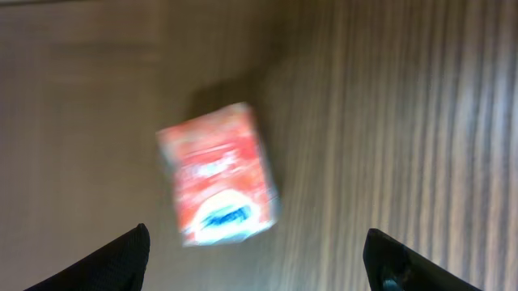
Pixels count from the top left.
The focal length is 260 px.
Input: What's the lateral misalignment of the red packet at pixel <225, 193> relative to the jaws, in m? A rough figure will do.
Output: Left: 0.02 m.
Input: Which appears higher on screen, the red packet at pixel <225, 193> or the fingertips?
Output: The red packet at pixel <225, 193>.
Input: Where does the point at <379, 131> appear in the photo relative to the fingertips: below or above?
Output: Above.
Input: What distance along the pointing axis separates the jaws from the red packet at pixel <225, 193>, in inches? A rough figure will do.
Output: About 2 in.
